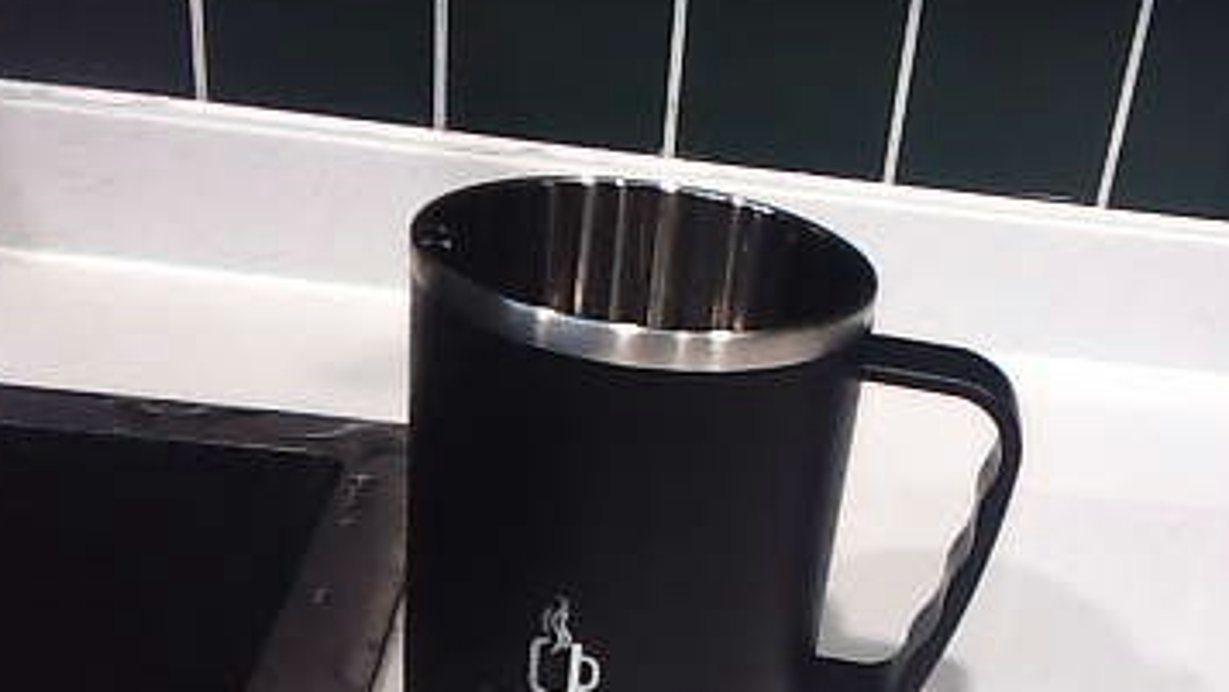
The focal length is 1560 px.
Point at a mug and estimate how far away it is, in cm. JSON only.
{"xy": [642, 356], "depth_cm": 24.9}
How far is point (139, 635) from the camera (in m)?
0.435
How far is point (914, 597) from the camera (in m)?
0.409
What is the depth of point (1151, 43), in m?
0.529
